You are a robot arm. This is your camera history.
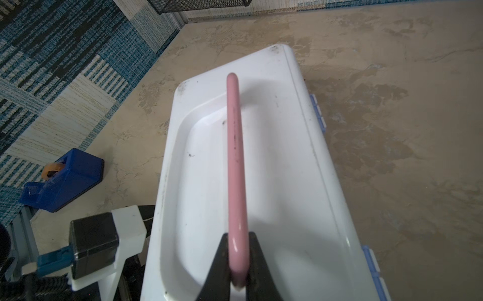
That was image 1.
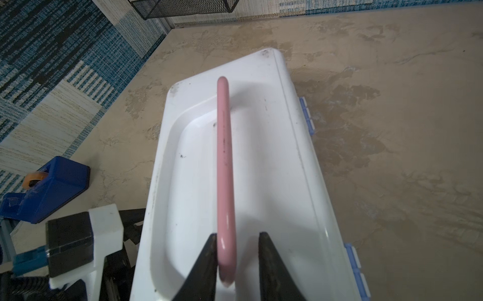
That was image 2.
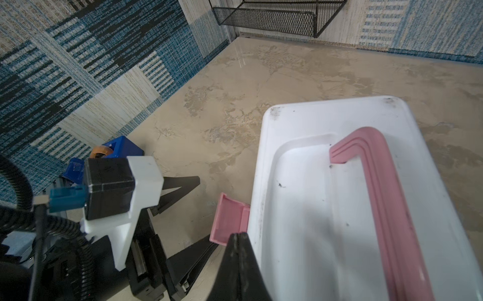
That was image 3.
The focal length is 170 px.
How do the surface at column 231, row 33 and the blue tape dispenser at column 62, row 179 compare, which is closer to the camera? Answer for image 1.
the blue tape dispenser at column 62, row 179
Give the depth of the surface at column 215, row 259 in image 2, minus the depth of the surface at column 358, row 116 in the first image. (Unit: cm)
-16.1 cm
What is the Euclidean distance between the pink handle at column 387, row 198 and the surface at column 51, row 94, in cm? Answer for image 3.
63.8 cm
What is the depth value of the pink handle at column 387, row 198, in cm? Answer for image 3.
9.3 cm
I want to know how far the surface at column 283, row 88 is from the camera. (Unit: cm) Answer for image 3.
40.6 cm
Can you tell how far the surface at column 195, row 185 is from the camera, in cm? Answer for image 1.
14.2 cm
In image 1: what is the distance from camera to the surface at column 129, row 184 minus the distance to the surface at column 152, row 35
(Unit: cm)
-24.3 cm
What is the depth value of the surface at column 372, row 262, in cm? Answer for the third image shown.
10.7 cm
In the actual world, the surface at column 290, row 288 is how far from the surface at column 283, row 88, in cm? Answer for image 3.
37.2 cm
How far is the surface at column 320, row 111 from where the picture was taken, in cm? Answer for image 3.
17.8 cm
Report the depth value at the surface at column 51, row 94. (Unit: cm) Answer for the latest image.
41.0 cm
